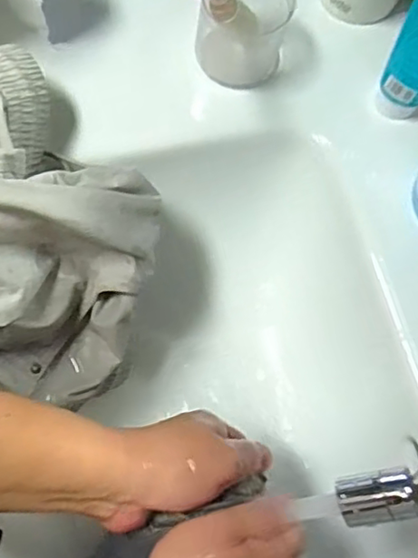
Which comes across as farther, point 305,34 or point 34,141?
point 305,34

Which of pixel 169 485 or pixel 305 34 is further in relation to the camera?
pixel 305 34

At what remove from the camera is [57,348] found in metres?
0.480

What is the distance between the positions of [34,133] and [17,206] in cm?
11.3

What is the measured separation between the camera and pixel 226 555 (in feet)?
1.149

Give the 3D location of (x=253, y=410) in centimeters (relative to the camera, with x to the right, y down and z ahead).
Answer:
(3.8, 11.8, 56.5)

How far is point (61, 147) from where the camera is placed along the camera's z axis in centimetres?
50.6

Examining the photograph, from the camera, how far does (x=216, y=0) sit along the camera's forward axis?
455mm

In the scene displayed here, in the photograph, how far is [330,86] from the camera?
1.851ft

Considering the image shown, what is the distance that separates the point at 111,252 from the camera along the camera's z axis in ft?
1.487

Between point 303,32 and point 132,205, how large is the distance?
248mm

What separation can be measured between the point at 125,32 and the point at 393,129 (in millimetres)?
254

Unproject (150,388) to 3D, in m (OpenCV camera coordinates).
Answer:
(-0.055, 0.101, 0.572)

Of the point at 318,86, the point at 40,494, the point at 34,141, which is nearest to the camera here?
the point at 40,494

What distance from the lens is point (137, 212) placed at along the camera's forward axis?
451 mm

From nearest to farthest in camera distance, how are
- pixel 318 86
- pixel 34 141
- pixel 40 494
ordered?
pixel 40 494 < pixel 34 141 < pixel 318 86

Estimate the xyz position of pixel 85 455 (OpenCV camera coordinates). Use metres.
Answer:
(-0.069, 0.099, 0.341)

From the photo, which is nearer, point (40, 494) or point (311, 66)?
point (40, 494)

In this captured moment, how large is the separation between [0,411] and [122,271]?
0.523 ft

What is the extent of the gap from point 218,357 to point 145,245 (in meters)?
0.170

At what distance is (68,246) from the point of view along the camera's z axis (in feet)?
1.469

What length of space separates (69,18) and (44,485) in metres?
0.416

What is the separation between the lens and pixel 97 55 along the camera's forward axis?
0.544 meters
